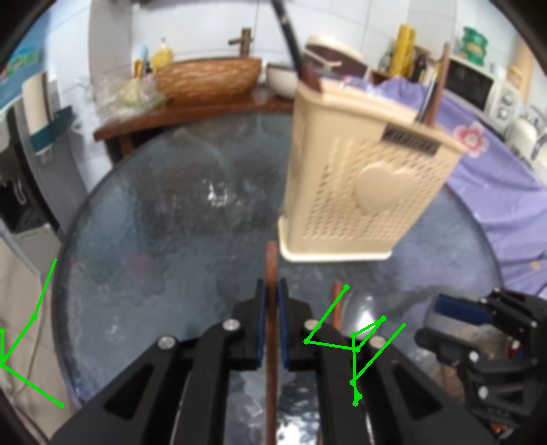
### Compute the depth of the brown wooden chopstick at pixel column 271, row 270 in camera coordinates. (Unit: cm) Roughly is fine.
13 centimetres from the camera.

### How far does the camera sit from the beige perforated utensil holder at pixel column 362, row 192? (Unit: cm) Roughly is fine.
Close to 14 centimetres.

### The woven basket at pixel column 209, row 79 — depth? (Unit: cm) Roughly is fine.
It's about 48 centimetres away.

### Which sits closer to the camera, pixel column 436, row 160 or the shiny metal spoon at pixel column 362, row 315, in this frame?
Pixel column 436, row 160 is closer to the camera.

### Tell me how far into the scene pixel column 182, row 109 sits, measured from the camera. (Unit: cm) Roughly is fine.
Maybe 51 centimetres.

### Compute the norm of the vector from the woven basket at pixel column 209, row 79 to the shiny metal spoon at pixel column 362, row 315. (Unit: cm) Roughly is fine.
I'd say 67 centimetres.

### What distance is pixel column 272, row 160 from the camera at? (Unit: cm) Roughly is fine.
Estimated at 34 centimetres.

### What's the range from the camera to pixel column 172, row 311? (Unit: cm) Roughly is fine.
Around 16 centimetres.

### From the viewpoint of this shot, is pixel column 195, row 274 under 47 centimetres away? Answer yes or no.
yes

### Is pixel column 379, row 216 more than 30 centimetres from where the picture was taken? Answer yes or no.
no

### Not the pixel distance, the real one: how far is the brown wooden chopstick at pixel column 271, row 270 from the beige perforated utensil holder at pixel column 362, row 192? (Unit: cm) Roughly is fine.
approx 9 centimetres

